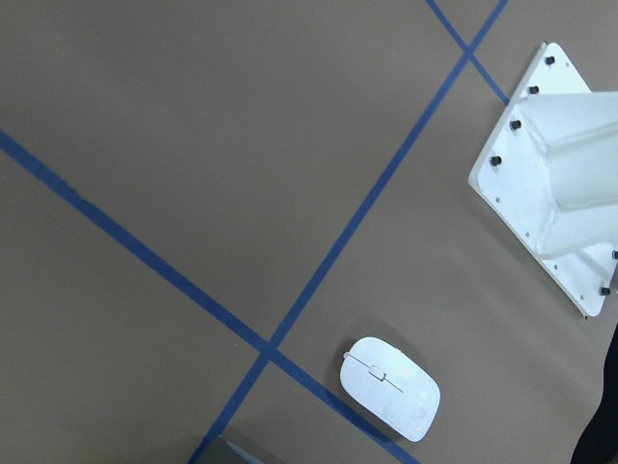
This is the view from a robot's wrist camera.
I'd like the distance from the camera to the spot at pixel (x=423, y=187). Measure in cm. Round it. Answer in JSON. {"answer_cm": 45}
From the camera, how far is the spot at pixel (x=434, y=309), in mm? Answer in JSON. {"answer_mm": 440}
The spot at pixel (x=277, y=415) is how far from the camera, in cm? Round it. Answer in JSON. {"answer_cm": 36}
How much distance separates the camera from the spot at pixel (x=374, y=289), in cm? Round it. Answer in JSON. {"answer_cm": 41}
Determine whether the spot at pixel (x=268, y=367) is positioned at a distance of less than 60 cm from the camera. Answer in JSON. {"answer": true}
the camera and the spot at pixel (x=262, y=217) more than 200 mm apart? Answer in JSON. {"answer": true}
